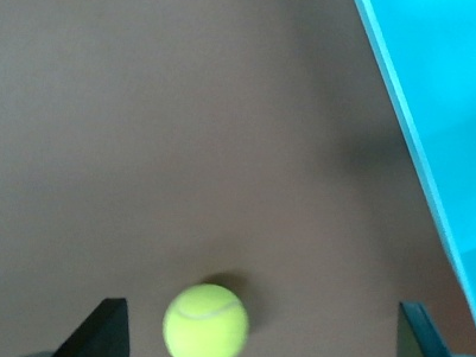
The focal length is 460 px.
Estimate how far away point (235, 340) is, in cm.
36.7
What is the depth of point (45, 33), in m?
0.348
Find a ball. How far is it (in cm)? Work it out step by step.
Location: (205, 326)
Endpoints: (163, 327), (248, 327)
Size in pixels = 248 - 163 = 85 px
Actual size: about 6.8 cm
Distance = focal length * actual size / size in pixels = 460 * 6.8 / 85 = 36.8 cm
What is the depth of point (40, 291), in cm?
40.9
